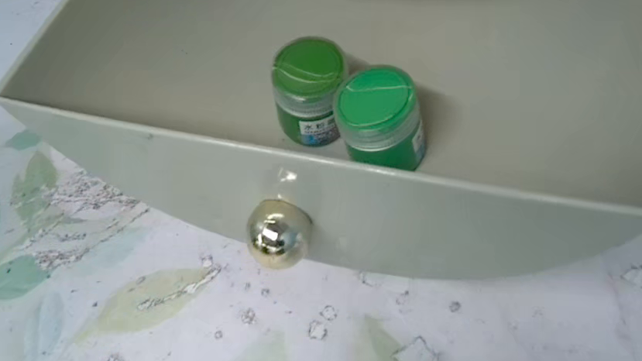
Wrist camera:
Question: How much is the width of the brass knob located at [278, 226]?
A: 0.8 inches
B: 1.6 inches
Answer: A

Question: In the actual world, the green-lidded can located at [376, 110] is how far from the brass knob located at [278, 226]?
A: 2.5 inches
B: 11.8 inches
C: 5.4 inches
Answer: A

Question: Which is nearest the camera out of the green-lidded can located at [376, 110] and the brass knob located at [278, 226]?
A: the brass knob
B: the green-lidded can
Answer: A

